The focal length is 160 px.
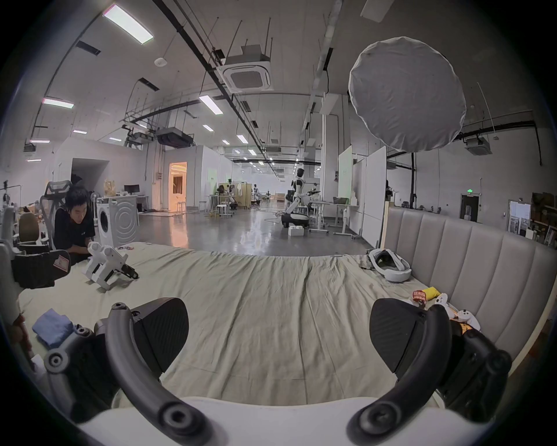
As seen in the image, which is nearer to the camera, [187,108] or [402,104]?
[402,104]

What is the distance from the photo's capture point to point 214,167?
7.084 metres

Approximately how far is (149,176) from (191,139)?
2.516m

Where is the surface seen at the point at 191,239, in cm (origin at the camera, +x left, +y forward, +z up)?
(177.5, 304.5, -31.5)

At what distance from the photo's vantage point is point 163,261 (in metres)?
0.779

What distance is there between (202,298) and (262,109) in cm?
734.9

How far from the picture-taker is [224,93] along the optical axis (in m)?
3.356

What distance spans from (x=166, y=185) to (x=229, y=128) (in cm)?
384.7

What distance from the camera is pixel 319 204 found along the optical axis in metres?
4.459

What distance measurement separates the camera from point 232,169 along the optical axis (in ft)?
23.854

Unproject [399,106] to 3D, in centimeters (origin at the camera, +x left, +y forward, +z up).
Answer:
(-77.1, 68.8, 74.9)

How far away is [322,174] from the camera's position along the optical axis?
5.677m

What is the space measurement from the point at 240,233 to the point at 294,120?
5610mm

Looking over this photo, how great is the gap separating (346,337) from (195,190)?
737.1 cm

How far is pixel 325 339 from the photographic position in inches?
14.83

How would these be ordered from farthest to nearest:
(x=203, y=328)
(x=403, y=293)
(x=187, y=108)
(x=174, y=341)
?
(x=187, y=108), (x=403, y=293), (x=203, y=328), (x=174, y=341)

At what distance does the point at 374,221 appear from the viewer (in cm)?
261.4

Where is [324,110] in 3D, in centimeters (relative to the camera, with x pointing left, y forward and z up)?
(-137.2, 403.9, 336.3)

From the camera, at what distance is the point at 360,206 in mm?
3368

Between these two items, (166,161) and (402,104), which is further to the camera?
(166,161)

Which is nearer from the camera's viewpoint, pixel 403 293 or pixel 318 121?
pixel 403 293

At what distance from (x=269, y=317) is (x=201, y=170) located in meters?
7.199

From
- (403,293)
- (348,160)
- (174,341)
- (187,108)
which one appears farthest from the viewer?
(187,108)
